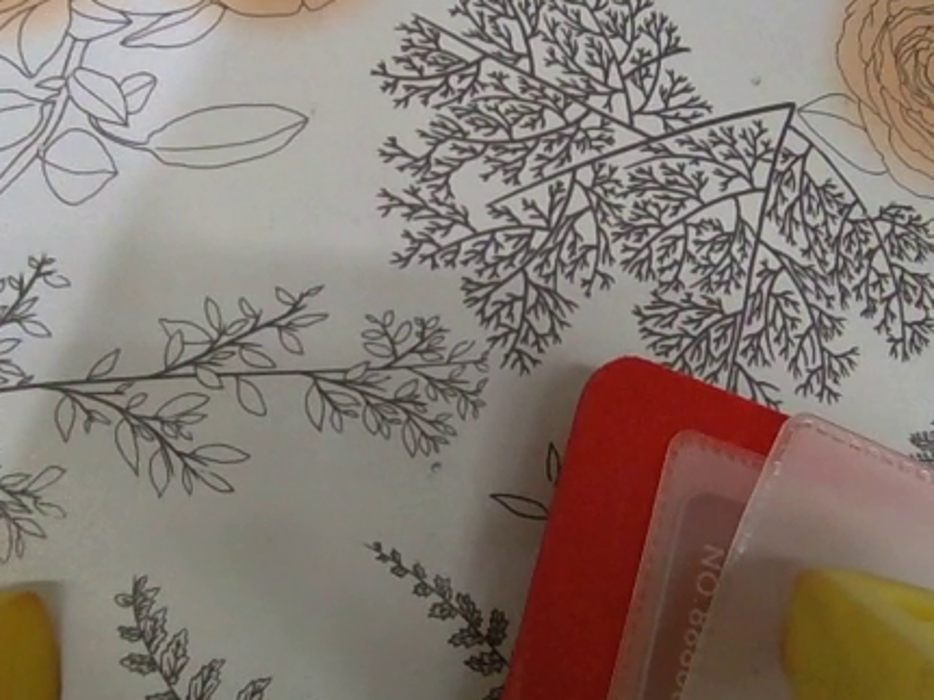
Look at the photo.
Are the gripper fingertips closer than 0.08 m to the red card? yes
